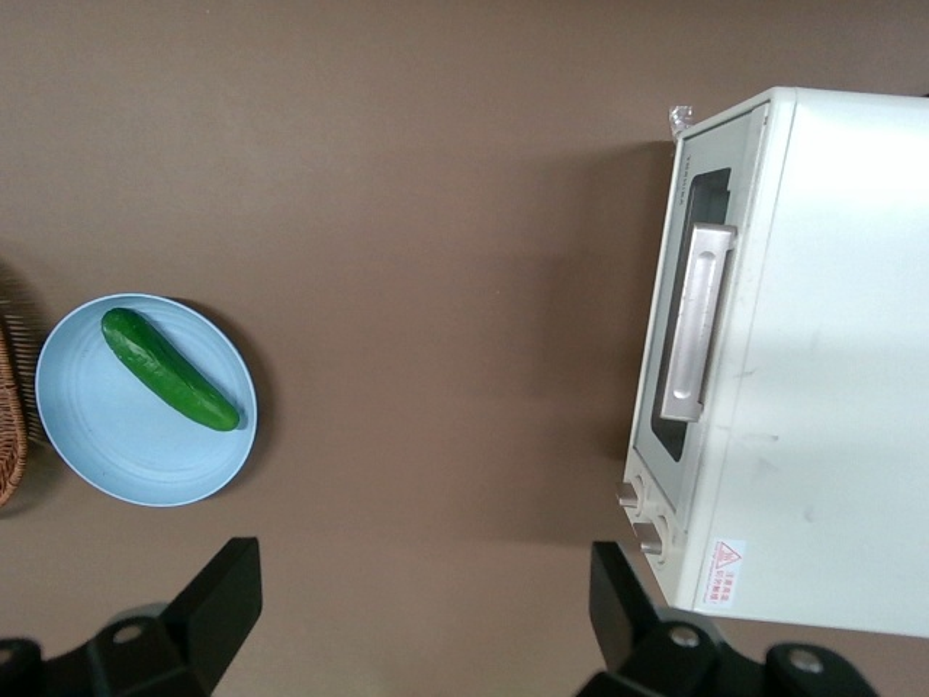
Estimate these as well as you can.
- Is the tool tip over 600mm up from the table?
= Nope.
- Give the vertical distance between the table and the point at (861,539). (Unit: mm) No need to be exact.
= 211
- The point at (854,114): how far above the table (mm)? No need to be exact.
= 211
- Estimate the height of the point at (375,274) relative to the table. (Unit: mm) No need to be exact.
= 0
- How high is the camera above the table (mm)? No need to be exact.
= 559
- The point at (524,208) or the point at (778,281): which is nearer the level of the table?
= point at (524,208)
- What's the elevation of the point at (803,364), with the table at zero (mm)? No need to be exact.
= 211
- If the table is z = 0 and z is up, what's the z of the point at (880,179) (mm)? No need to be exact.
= 212
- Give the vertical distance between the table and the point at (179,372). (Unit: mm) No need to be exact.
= 33
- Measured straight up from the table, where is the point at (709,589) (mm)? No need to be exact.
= 209
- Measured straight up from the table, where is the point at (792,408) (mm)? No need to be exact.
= 210
